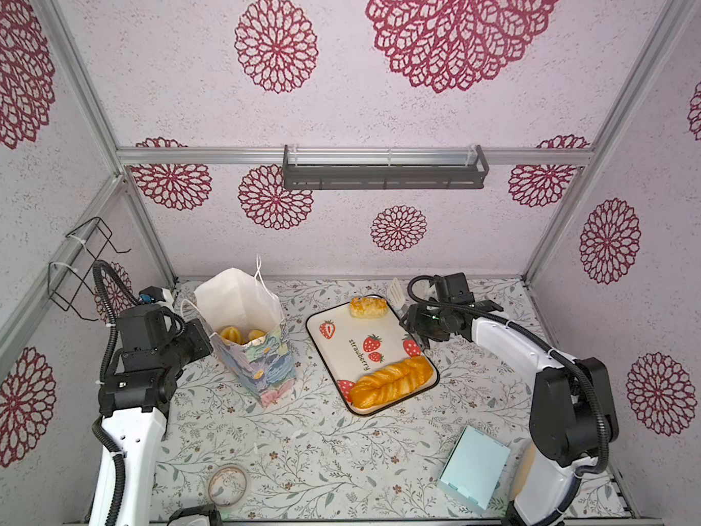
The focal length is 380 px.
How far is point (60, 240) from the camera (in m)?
0.782
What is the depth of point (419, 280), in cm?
85.1
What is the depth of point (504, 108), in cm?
87.7
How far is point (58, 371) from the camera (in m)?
0.781
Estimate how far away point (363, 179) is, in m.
0.901
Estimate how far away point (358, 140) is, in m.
0.935
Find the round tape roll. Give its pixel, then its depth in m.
(227, 485), 0.838 m
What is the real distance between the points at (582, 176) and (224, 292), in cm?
95.9
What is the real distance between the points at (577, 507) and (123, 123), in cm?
133.7
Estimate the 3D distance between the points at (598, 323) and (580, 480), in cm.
57.4
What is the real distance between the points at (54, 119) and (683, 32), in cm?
124.4
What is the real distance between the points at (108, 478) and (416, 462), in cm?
64.4
